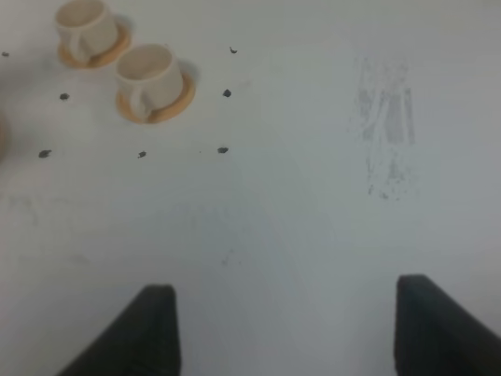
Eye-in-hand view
How far back from the lens is the handle seen at (142, 110)? Measure in millimeters. Leave out the unit. Answer: 501
What's the lateral misalignment of the handle seen at (142, 110) relative to the jaws? Measure in millimeters. Leave out the unit. Positive means right. Answer: -108
